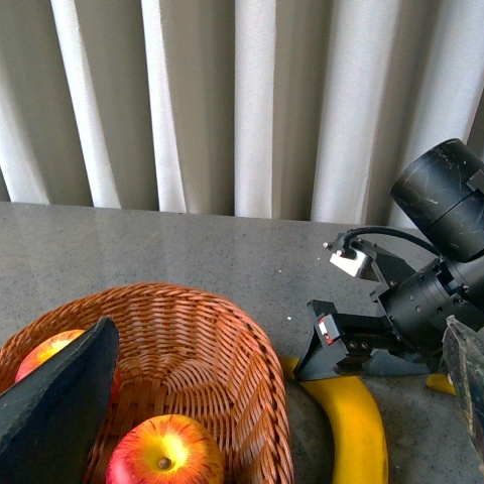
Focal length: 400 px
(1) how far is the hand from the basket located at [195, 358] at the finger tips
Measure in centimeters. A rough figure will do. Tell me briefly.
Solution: Distance from the fingertips to the basket: 31 cm.
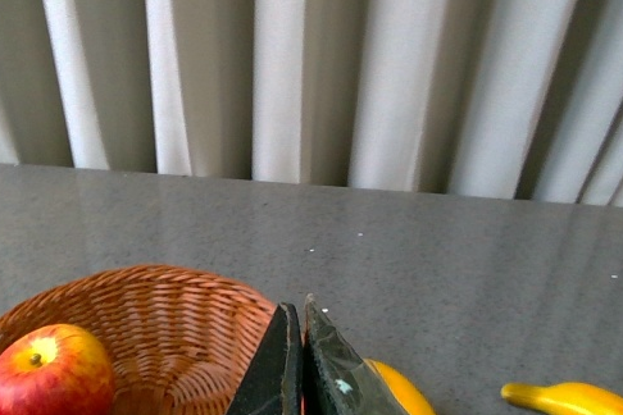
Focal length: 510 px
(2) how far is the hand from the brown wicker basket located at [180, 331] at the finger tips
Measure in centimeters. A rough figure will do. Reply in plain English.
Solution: Distance from the fingertips to the brown wicker basket: 32 cm.
